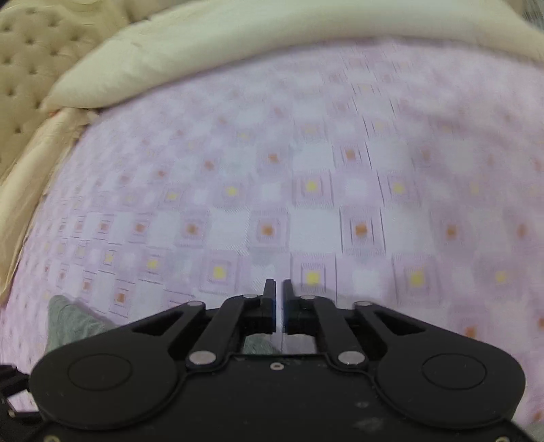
Which is nearer in depth, the point at (142, 203) or the point at (413, 386)?
The point at (413, 386), by the look of it.
Which would the camera see as farther away: the point at (121, 296) or the point at (253, 140)?
The point at (253, 140), by depth.
In this picture, how far from the camera is the point at (382, 179)?
Around 17.3 cm.
Please tell me the depth of the point at (140, 122) as seen from the camera.
It's about 34.3 cm away.
Could you tell me how far apart the point at (231, 269) and the point at (142, 203) really are?
Approximately 13.6 cm.
How far away does the point at (231, 269) sit from the point where this was shot?
Estimated at 16.9 cm.
how far is it the point at (121, 296) to the point at (253, 140)
Around 19.0 cm, point to point.
